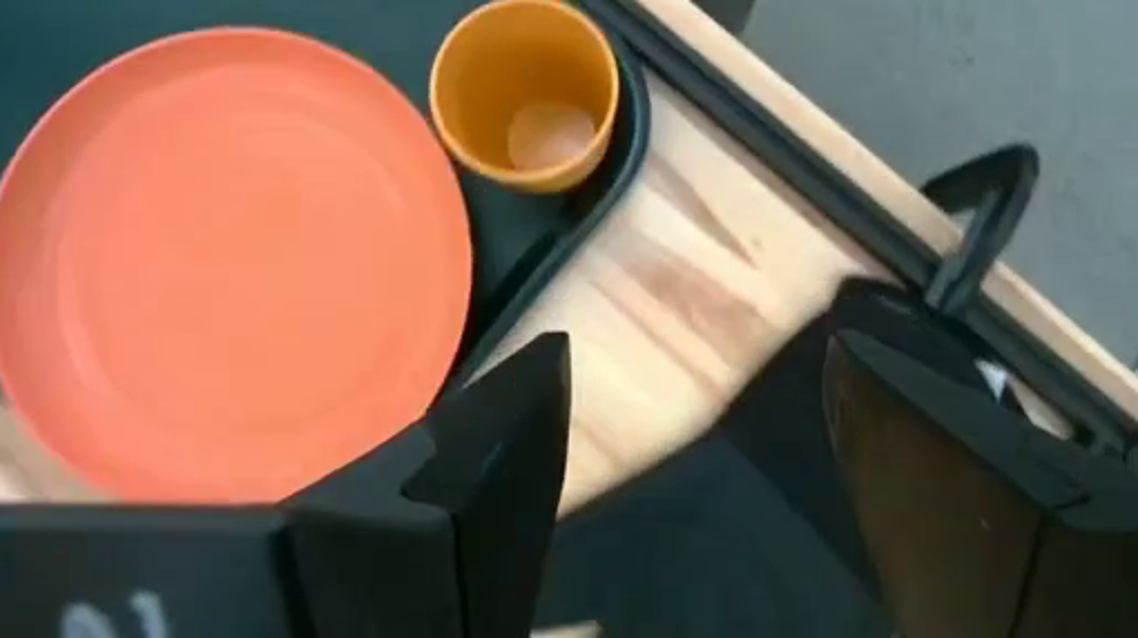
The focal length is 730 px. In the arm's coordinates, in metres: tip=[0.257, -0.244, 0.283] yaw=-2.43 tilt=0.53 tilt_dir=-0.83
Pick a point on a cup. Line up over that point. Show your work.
Cup: at (525, 65)
Going straight down, the gripper lands at: (658, 362)
Gap right in the image ≈ -0.068 m
Gap up in the image ≈ 0.147 m
Image right, in the arm's axes = (cos(yaw), sin(yaw)) = (cos(-2.43), sin(-2.43)) = (-0.757, -0.653)
Image up, in the arm's axes = (-sin(yaw), cos(yaw)) = (0.653, -0.757)
Move = gap right * image right + gap up * image up = -0.068 * (-0.757, -0.653) + 0.147 * (0.653, -0.757) = (0.147, -0.067) m
Target = tip + move = (0.257, -0.244) + (0.147, -0.067) = (0.404, -0.311) m
Distance to move = sqrt(0.147^2 + (-0.067)^2) = 0.162 m
Already lined up (within 0.02 m)? 0.162 >= 0.02, so no
